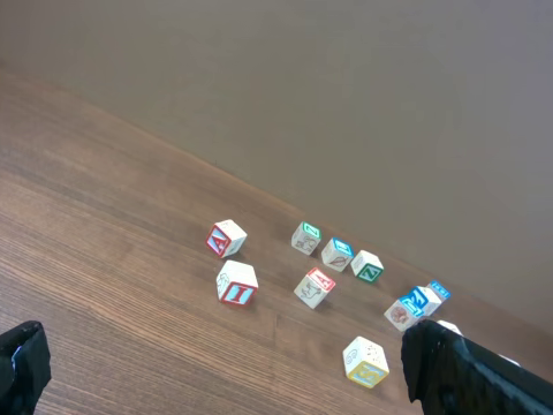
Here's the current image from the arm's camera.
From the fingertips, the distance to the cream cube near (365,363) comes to 301 millimetres.
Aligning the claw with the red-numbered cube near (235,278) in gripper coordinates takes 3 millimetres right and 144 millimetres down.
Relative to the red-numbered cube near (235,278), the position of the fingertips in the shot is lower.
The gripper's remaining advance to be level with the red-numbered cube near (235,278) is 219 millimetres.
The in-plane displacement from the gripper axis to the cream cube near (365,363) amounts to 124 millimetres right and 209 millimetres down.
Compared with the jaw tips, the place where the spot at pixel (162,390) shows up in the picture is lower.
